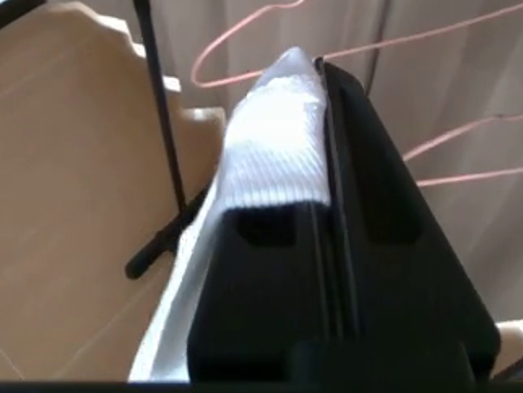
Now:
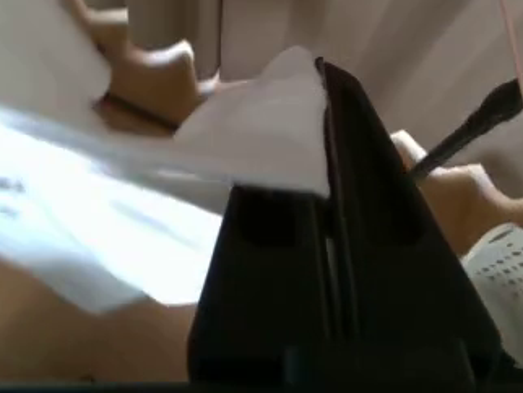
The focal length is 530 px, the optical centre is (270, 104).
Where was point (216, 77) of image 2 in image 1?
hidden
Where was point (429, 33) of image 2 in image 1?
out of view
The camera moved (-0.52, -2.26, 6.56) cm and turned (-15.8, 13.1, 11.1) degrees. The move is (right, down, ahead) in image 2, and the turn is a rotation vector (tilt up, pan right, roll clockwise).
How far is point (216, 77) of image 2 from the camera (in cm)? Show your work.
In image 1: hidden, so can't triangulate
Depth by eye ≈ 138.7 cm
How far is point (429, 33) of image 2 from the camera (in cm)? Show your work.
In image 1: out of view, so can't triangulate
Depth by eye ≈ 93.6 cm
